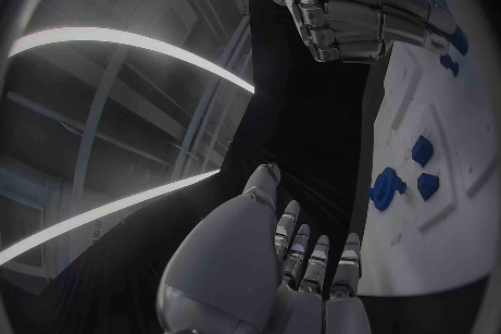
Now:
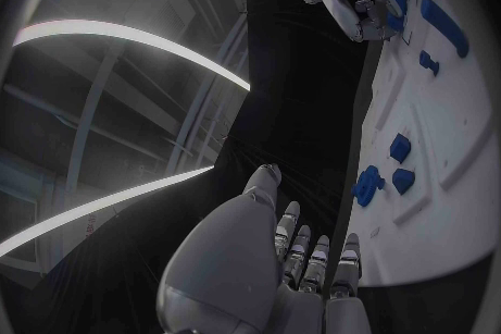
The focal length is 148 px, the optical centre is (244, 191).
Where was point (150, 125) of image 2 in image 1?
[155, 130]
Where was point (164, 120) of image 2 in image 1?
[169, 125]
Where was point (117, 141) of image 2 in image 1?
[123, 147]
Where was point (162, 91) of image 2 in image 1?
[166, 97]
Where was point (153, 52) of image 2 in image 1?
[157, 58]
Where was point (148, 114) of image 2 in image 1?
[153, 120]
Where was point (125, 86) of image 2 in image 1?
[129, 92]
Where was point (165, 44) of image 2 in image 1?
[169, 48]
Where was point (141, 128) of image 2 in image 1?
[147, 134]
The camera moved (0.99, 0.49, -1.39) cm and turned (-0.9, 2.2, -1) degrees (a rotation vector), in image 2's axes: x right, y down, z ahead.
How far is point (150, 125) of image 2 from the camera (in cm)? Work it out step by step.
Match in image 1: (155, 130)
Lens distortion: too large to triangulate
Depth by eye: about 205.1 cm
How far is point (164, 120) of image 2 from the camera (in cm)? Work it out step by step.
Match in image 1: (169, 125)
Lens distortion: too large to triangulate
Depth by eye: about 220.8 cm
